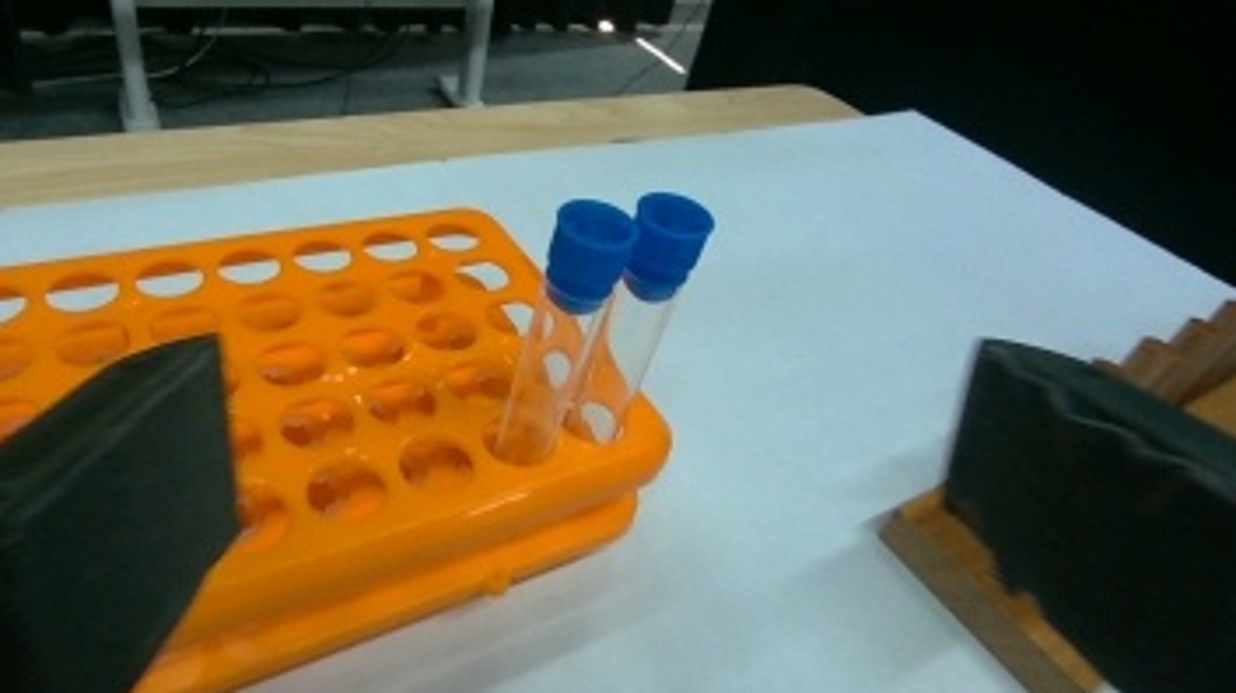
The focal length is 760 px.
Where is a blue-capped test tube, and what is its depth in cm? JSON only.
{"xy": [593, 243], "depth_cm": 14.4}
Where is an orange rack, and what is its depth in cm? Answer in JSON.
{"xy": [365, 313], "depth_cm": 22.4}
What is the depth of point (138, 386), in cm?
7.3
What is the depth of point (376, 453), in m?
0.183
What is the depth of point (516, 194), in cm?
38.8
